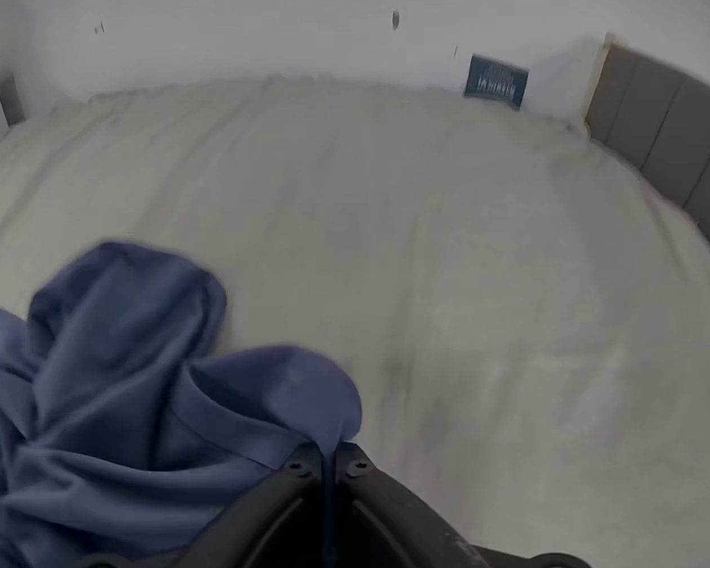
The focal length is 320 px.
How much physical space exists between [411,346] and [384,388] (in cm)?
3.3

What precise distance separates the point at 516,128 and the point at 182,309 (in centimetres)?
65.8

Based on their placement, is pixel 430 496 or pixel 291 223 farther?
pixel 291 223

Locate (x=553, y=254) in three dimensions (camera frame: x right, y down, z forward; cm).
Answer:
(18.6, -3.0, 26.6)

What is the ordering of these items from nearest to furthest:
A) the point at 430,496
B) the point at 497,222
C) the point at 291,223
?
1. the point at 430,496
2. the point at 291,223
3. the point at 497,222

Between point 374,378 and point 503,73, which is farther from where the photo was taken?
point 503,73

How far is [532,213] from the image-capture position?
12.06 inches

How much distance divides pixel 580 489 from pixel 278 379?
191 mm

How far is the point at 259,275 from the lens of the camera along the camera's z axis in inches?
8.72

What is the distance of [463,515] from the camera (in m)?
0.133

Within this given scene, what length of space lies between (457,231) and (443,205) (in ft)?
0.124

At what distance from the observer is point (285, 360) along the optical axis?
136mm

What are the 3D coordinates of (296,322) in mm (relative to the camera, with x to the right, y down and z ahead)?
(-37, 24, 199)

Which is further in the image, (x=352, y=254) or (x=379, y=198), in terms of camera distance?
(x=379, y=198)

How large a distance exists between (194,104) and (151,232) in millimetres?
447

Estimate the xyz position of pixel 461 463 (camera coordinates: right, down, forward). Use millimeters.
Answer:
(59, 96, 151)

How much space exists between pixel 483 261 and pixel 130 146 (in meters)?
0.501

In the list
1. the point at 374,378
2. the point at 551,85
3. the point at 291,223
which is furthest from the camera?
the point at 551,85

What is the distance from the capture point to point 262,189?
297 mm

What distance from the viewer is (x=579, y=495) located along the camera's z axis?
5.33 inches

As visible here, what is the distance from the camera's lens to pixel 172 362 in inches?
6.15

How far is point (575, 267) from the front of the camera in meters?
0.257

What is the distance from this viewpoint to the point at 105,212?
0.266 metres
